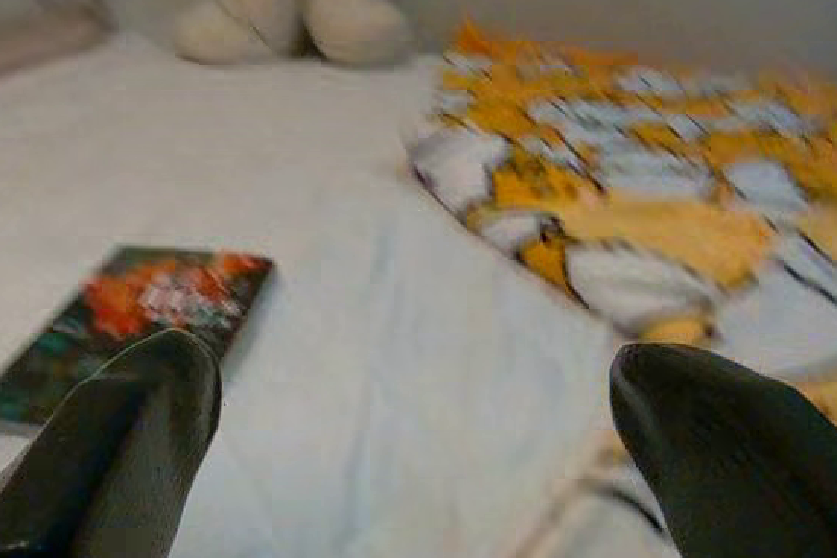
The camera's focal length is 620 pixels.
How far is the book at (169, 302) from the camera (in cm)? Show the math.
Physical span: about 19.7 cm
Edge pixels: (5, 368), (271, 263)
Span in pixels = sqrt((271 - 5)^2 + (368 - 263)^2) = 286 px
Distance from the camera = focal length * physical span / span in pixels = 620 * 19.7 / 286 = 42.7 cm
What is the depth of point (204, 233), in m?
0.572
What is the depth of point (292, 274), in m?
0.509
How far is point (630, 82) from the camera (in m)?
1.023
